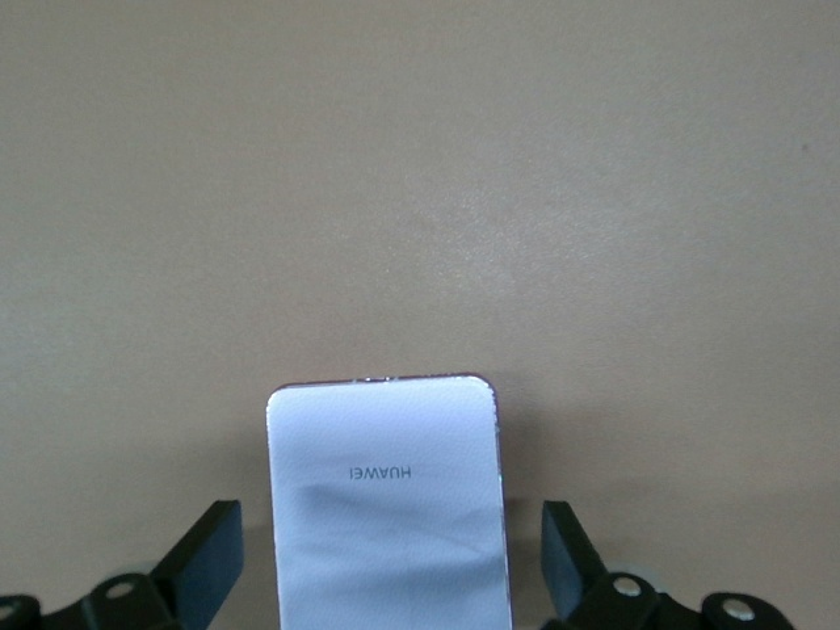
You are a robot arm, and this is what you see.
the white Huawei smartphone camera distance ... 155 millimetres.
